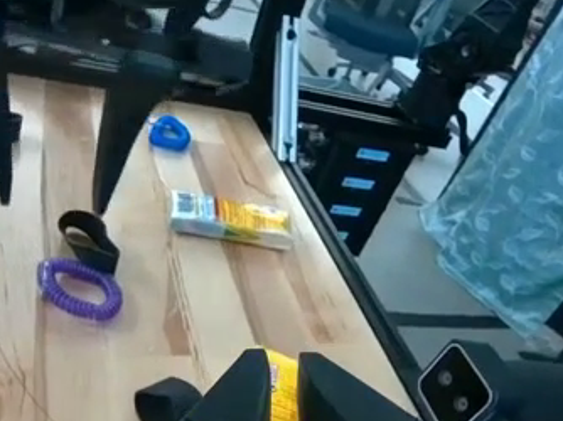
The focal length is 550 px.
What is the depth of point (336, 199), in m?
0.73
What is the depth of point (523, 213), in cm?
193.4
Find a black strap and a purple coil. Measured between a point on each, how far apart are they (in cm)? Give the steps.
Black strap: at (103, 253), depth ≈ 35.1 cm
Purple coil: at (81, 309), depth ≈ 32.3 cm
Gap in the image plane ≈ 3.5 cm
Depth gap = 35.1 - 32.3 = 2.8 cm
Straight-line distance = √(gap in the image plane² + depth gap²) = √(3.5² + 2.8²) = 4.5 cm
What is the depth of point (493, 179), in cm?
200.4
